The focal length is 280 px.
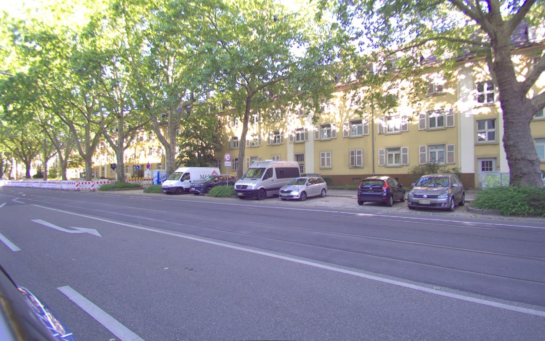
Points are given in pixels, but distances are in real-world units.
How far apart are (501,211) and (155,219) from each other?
12759 millimetres

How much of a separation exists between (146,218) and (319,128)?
934 inches

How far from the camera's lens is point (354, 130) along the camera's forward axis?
28669 millimetres

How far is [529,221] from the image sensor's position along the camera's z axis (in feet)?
31.1

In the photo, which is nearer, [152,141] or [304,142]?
[304,142]

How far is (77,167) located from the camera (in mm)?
66878

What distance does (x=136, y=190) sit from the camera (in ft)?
112

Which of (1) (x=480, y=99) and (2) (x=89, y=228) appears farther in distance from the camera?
(1) (x=480, y=99)

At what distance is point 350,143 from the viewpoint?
2850cm

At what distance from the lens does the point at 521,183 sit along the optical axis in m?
11.6

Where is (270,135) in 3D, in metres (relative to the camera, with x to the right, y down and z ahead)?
(0.24, -4.02, 34.95)

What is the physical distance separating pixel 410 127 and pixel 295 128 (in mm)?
12046

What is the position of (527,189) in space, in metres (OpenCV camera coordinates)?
(10.19, 0.74, 11.15)

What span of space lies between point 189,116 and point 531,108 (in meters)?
34.6

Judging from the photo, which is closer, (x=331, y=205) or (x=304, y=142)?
(x=331, y=205)

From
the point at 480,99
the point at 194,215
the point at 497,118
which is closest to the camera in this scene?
the point at 194,215

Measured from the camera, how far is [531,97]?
38.7 ft

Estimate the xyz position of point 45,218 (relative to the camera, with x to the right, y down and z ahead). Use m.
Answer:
(-8.16, 1.75, 10.36)

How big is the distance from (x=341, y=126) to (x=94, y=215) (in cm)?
2389

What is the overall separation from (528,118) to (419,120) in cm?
1343

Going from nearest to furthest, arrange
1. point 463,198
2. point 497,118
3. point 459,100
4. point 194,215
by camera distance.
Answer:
1. point 194,215
2. point 463,198
3. point 497,118
4. point 459,100

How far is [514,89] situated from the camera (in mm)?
11788

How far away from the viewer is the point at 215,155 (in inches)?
1628
